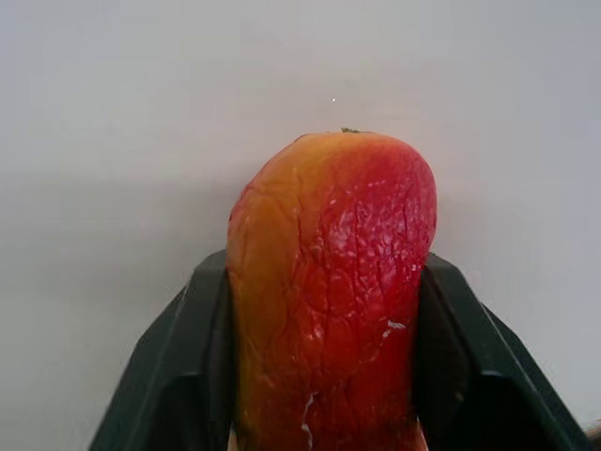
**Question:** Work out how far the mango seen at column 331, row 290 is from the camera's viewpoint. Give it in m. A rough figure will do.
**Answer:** 0.06 m.

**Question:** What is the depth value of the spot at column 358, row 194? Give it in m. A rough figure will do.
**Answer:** 0.07 m.

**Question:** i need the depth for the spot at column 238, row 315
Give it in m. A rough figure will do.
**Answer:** 0.07 m.

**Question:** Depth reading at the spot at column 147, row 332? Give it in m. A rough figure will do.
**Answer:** 0.06 m.

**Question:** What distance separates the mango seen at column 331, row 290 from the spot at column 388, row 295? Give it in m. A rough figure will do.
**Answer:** 0.01 m.

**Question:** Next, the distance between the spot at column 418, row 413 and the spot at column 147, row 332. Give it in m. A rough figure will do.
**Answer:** 0.05 m.

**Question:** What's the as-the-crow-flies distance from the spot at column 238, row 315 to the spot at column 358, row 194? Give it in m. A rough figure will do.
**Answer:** 0.03 m.

